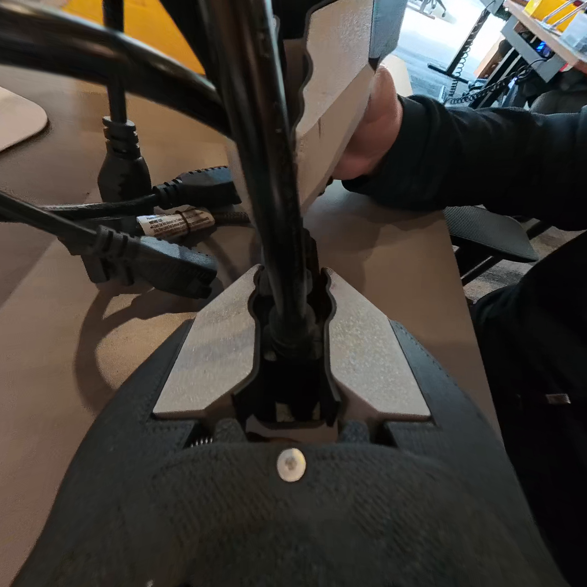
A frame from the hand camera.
> I'm trying to tell which is farther from the camera, the spot at pixel (95, 155) or the spot at pixel (79, 432).
the spot at pixel (95, 155)
> Please compute the straight-line distance between the spot at pixel (577, 582) and the spot at pixel (479, 123). In inches, please.
17.3 inches
> The spot at pixel (577, 582) — depth? In inches, please.
8.9 inches
> Work out how far the spot at pixel (434, 285) is from the spot at pixel (241, 561). In inches, please.
9.8 inches
> If I'm looking through this camera, how far away is the spot at pixel (479, 123)? In inches, please.
9.6 inches
> The spot at pixel (434, 285): less than 7.2 inches from camera? (yes/no)
no
> What is the depth value of the spot at pixel (241, 561)? In inches, please.
1.5 inches
> Range to the spot at pixel (52, 273)? In inches, please.
6.2 inches
